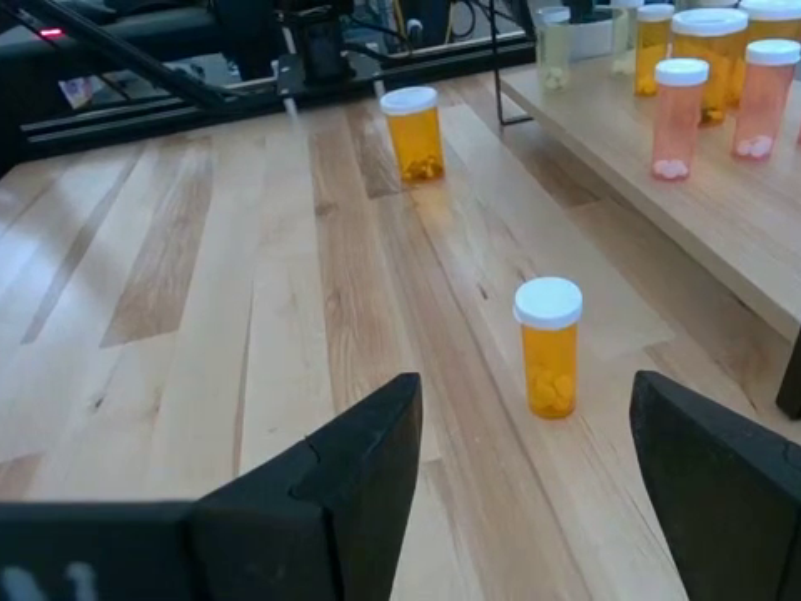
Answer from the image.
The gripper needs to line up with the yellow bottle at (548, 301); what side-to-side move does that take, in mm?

right: 16 millimeters

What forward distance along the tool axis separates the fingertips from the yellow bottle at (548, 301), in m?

0.106 meters

